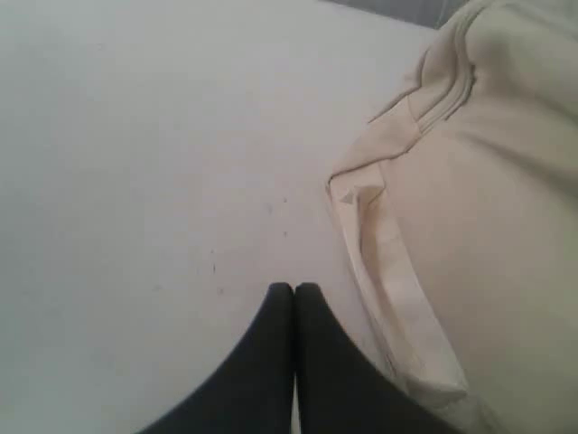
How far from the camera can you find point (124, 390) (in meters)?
0.219

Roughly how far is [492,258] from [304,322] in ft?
0.565

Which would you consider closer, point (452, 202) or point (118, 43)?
point (452, 202)

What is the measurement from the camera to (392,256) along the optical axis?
10.85 inches

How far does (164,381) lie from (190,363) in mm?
15

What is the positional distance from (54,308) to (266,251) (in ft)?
0.412

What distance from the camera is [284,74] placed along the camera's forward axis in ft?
1.532

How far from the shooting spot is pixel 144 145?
0.347 meters

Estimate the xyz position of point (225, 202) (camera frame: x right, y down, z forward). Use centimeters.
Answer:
(-4.4, 0.4, 31.9)

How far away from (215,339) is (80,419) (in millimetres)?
72

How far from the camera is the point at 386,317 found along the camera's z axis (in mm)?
250

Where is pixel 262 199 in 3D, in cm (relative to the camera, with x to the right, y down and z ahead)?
(-1.8, 0.2, 32.7)

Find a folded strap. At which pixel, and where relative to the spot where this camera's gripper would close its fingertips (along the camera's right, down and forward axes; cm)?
(397, 279), offset (6.4, 1.7, 14.4)

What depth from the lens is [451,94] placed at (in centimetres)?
30.9

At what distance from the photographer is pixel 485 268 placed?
0.761ft

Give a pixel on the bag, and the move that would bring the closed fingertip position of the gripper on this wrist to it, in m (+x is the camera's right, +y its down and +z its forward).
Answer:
(507,225), offset (0.113, -0.017, 0.115)

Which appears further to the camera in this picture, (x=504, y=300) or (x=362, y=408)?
(x=504, y=300)

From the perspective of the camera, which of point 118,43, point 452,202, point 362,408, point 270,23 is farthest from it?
point 270,23

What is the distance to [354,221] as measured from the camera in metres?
0.291
